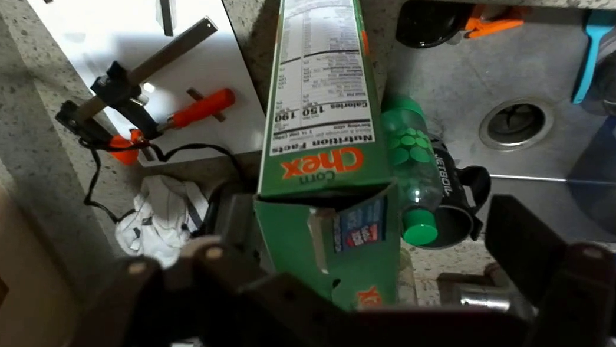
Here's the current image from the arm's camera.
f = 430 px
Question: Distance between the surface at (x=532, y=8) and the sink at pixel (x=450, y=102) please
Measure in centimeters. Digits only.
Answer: 17.6

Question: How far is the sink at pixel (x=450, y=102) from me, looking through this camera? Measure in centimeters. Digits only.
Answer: 70.8

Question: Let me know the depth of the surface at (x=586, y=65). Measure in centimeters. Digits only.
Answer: 64.5

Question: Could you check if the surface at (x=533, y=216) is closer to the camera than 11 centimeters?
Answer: No

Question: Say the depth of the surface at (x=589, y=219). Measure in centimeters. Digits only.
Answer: 76.5

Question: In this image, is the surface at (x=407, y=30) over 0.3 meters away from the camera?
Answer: Yes

